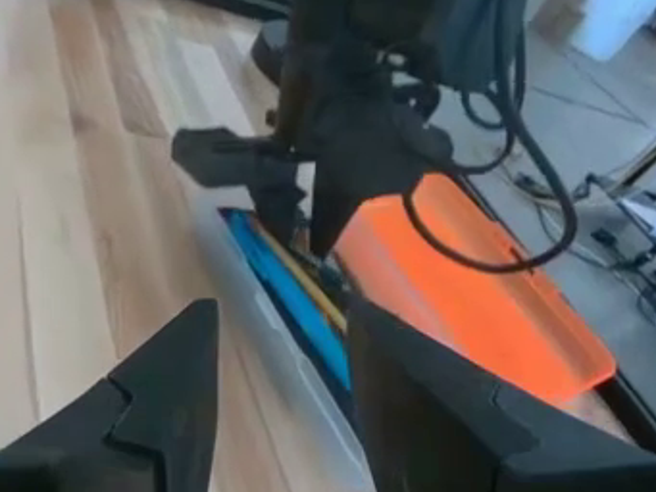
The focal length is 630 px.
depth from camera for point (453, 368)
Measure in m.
0.084 m
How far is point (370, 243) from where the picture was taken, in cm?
48.2 cm
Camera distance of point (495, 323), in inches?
21.1 in
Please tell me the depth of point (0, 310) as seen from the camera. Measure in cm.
30.7 cm
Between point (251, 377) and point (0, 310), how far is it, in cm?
14.5 cm
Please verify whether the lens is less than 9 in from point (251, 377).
no
